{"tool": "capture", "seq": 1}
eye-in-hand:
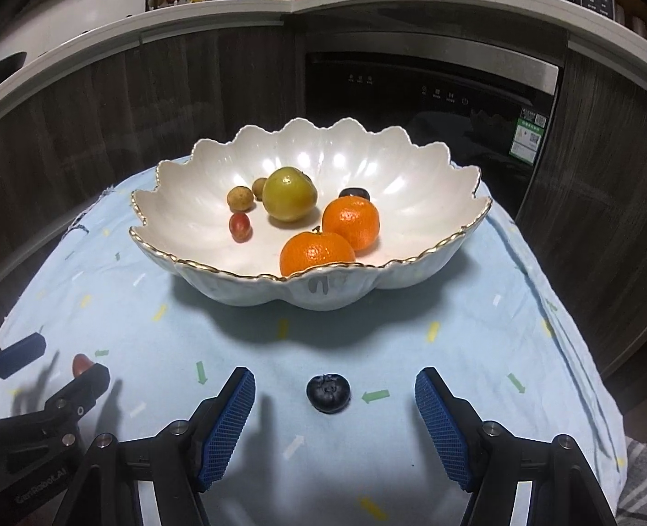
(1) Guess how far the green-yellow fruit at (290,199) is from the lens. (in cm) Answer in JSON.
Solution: {"value_cm": 22.6}
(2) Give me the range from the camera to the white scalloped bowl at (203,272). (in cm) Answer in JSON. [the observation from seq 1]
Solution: {"value_cm": 11.5}
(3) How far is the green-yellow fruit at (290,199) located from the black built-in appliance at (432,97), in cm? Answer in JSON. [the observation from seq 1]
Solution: {"value_cm": 38.4}
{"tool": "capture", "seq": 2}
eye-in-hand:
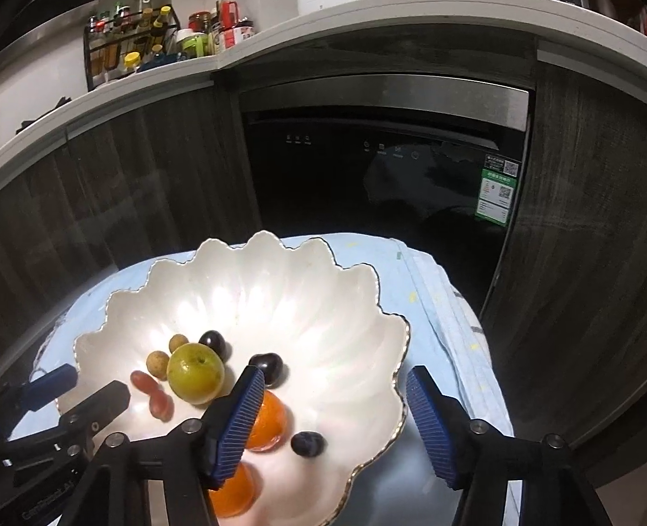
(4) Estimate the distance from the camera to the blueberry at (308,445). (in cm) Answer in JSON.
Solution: {"value_cm": 15.0}
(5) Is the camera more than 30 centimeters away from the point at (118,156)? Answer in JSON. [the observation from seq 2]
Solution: {"value": true}
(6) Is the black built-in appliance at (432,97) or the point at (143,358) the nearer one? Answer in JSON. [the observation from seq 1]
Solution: {"value": "point at (143,358)"}
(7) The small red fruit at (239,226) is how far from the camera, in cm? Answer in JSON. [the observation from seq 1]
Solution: {"value_cm": 22.7}
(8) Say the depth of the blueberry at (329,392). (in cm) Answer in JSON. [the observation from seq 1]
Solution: {"value_cm": 12.8}
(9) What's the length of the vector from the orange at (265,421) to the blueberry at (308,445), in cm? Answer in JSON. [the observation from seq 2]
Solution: {"value_cm": 3.2}
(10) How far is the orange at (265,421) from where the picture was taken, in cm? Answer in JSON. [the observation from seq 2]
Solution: {"value_cm": 15.4}
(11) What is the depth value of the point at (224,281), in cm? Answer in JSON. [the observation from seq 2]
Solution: {"value_cm": 28.3}
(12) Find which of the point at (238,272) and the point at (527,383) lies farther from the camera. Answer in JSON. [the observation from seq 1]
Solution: {"value": "point at (238,272)"}
